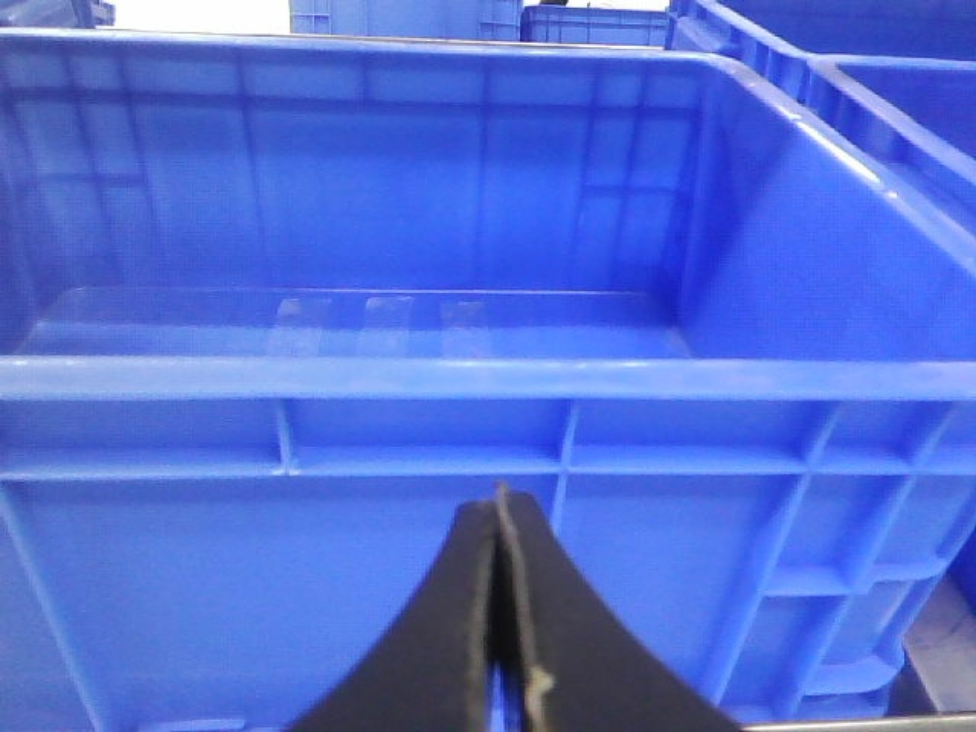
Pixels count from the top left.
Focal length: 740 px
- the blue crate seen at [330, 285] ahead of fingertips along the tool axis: 37.1 centimeters
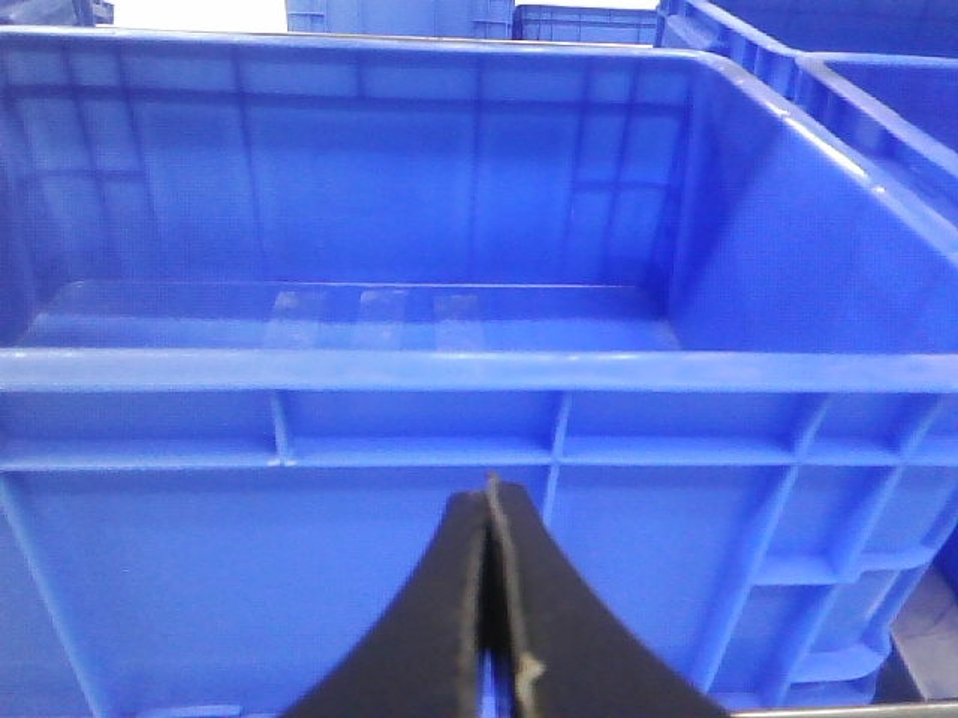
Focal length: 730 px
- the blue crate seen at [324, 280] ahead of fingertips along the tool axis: 37.1 centimeters
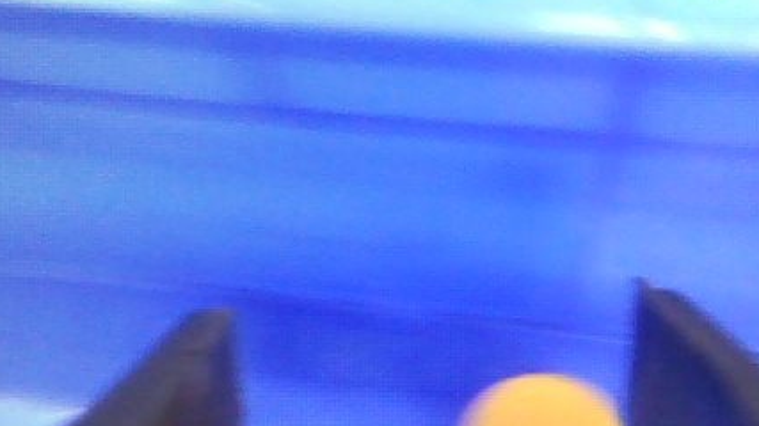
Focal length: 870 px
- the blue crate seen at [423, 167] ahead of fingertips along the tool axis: 7.8 centimeters
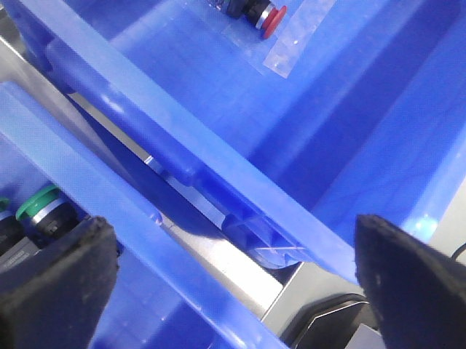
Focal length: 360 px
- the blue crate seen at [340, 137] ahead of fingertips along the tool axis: 26.4 centimeters
